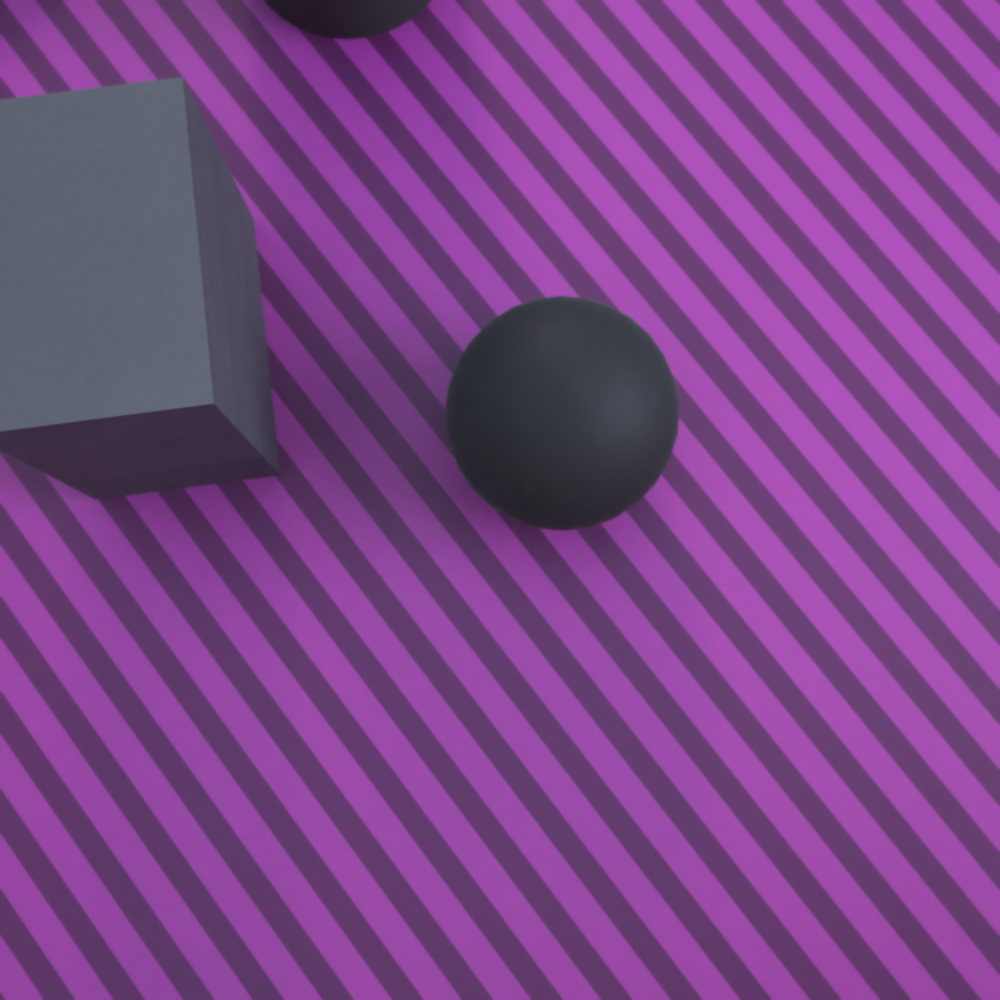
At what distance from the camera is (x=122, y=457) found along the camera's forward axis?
20.7 cm

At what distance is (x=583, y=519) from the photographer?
0.689ft

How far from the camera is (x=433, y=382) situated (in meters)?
0.242

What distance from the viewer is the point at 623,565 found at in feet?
0.772

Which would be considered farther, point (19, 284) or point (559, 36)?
point (559, 36)

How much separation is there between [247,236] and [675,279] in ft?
0.287

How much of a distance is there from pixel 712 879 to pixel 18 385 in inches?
5.95

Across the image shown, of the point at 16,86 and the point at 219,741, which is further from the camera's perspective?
the point at 16,86

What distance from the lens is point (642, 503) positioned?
23.7 centimetres

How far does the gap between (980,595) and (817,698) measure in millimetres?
39

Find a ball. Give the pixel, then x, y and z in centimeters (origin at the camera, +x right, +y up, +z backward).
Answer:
(562, 413), at (1.0, 1.4, -19.7)

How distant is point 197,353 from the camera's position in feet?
0.604

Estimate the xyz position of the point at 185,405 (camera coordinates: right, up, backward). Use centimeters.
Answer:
(-4.8, 1.5, -18.3)

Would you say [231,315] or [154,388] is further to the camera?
[231,315]

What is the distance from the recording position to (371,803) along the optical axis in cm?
22.7

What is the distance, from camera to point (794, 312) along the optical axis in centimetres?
24.4

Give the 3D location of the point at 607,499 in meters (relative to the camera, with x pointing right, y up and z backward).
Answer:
(0.019, 0.000, -0.206)
